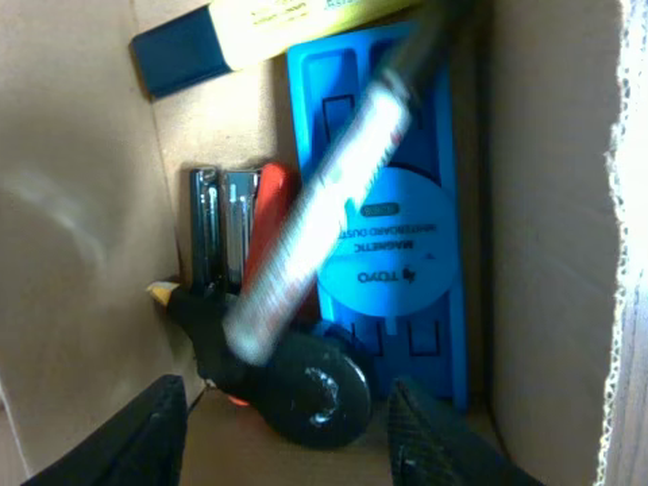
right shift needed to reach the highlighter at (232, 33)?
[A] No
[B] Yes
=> [A] No
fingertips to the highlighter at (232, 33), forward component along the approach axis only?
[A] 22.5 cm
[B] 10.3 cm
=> [B] 10.3 cm
